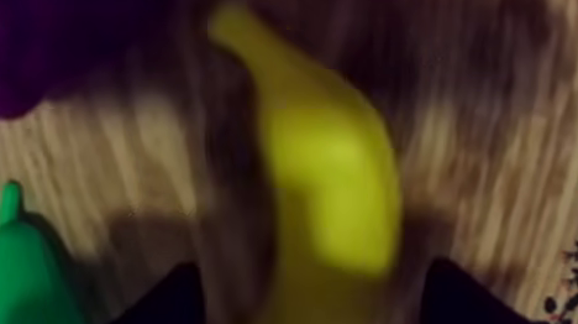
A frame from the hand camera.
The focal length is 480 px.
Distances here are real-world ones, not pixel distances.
the point at [402, 93]–the point at [572, 105] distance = 0.060 m.
the point at [27, 282] distance to camera = 0.135 m.
camera-nearest of the point at [126, 221] and the point at [572, 105] = The point at [572, 105].
the point at [402, 93] depth from viewpoint = 0.147 m.
the point at [490, 234] depth estimate = 0.160 m.
the point at [126, 221] → the point at [490, 234] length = 0.131 m.
the point at [248, 82] distance from viewpoint = 0.147 m.
distance camera to the point at [255, 271] = 0.168 m.
